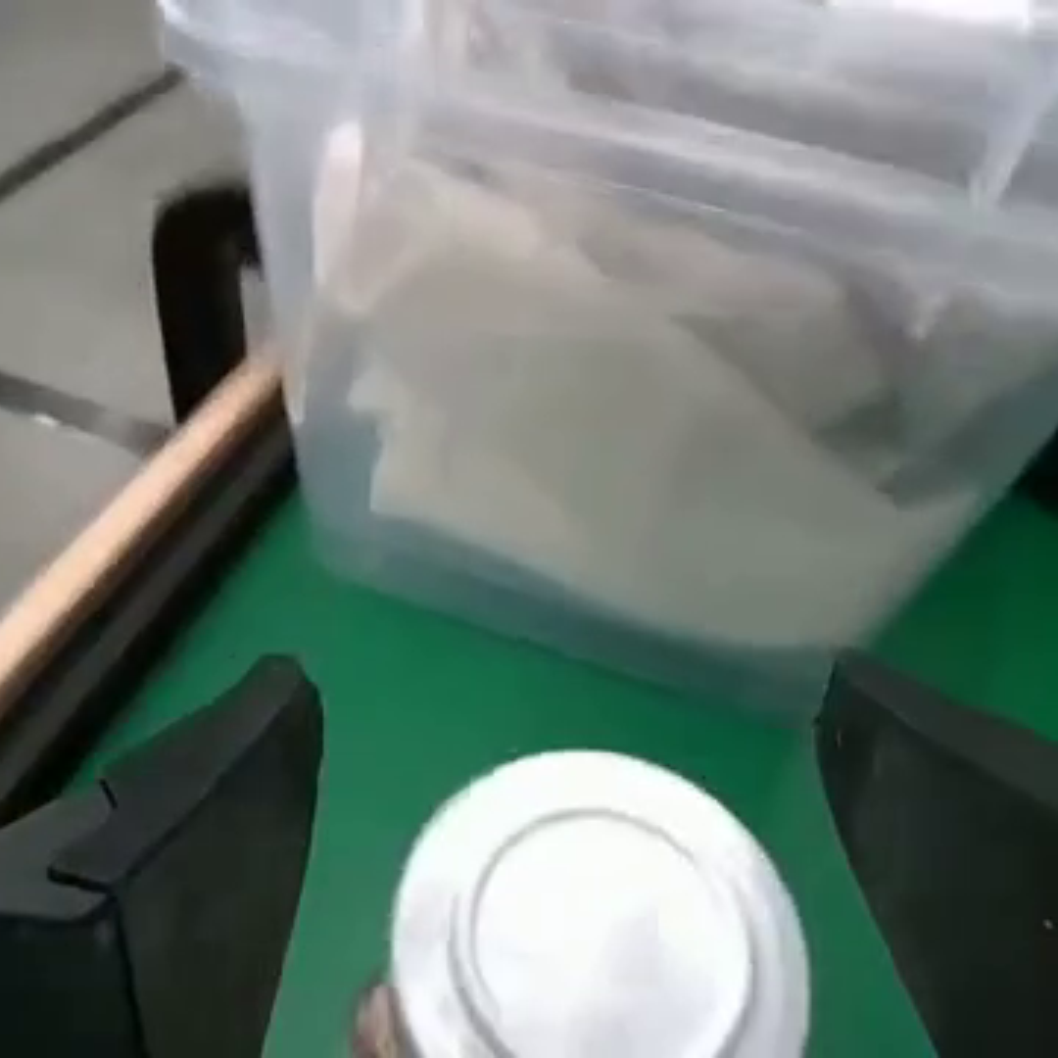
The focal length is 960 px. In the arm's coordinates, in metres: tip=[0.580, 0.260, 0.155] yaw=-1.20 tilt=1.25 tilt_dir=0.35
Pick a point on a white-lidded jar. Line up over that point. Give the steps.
White-lidded jar: pixel (595, 903)
Going straight down, the gripper lands at: (557, 758)
Offset right in the image ≈ 0.003 m
Offset up in the image ≈ -0.017 m
Image right, in the arm's axes = (cos(yaw), sin(yaw)) = (cos(-1.20), sin(-1.20)) = (0.362, -0.932)
Image up, in the arm's axes = (-sin(yaw), cos(yaw)) = (0.932, 0.362)
Move = offset right × image right + offset up × image up = 0.003 × (0.362, -0.932) + (-0.017) × (0.932, 0.362) = (-0.015, -0.009) m
New position = tip + move = (0.580, 0.260) + (-0.015, -0.009) = (0.565, 0.251) m
Length of the move = √((-0.015)² + (-0.009)²) = 0.017 m
Lined up already (within 0.02 m)? 0.017 < 0.02, so yes
